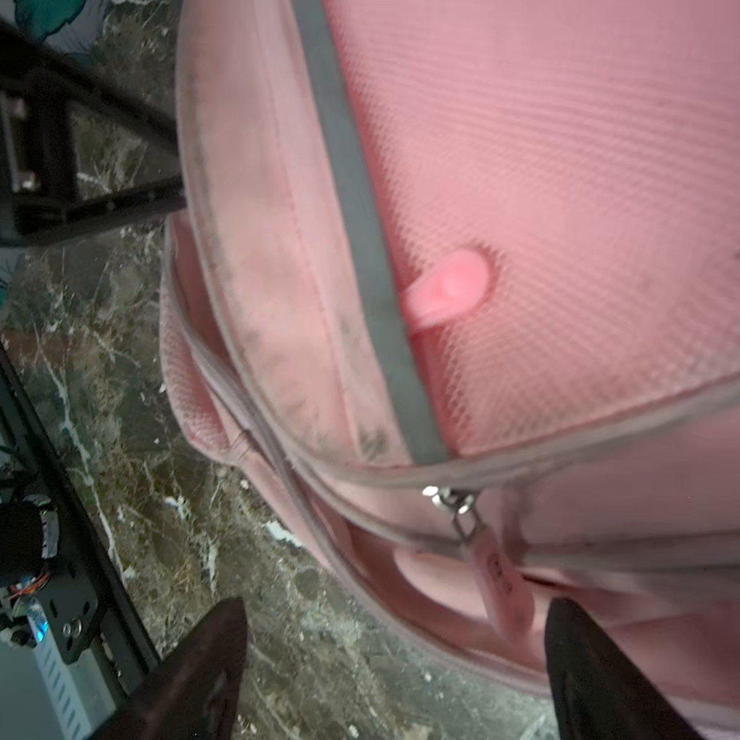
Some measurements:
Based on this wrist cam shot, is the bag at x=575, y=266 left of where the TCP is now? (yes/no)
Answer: No.
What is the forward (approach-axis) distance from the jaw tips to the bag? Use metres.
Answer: Around 0.015 m forward.
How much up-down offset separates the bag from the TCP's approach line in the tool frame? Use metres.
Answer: I'd say 0.071 m up.
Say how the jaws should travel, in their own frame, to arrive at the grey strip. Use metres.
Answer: Travel 0.011 m left, 0.094 m up and 0.060 m forward.
